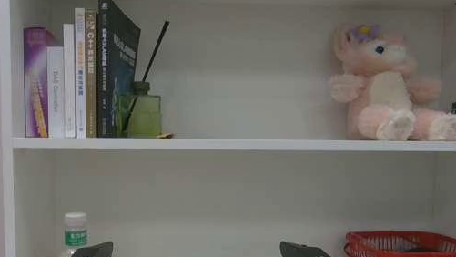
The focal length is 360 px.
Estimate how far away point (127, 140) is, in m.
0.63
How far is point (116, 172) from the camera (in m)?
0.87
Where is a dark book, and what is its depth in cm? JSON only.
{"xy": [119, 34], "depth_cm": 72.0}
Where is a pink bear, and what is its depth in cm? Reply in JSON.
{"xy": [380, 90], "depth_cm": 76.9}
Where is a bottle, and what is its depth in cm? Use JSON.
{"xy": [75, 221], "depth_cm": 65.8}
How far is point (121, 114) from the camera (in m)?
0.74
